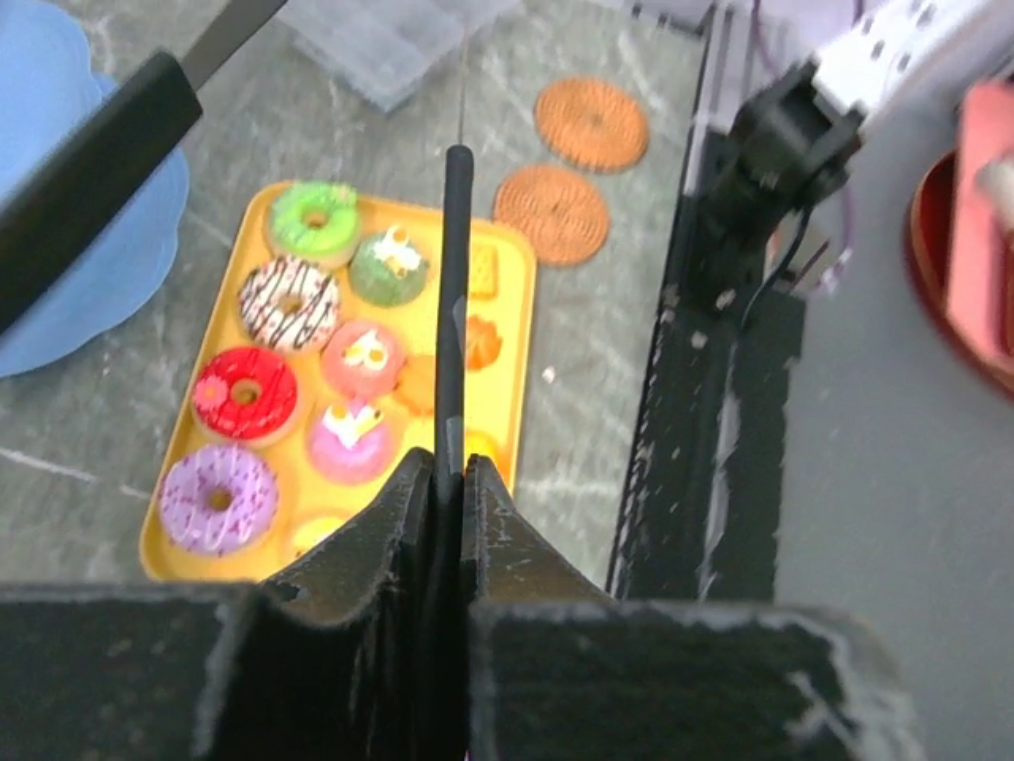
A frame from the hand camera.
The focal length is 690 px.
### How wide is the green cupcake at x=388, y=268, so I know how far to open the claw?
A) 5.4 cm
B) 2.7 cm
A

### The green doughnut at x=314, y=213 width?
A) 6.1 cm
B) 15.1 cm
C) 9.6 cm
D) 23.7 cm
A

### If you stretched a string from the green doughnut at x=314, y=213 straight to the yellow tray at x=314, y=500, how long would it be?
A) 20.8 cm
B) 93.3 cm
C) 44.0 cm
A

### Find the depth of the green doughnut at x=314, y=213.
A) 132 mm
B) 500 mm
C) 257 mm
B

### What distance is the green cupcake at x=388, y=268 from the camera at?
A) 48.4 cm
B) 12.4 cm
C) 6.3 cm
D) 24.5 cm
A

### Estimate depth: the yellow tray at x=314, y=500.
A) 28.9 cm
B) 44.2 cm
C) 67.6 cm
B

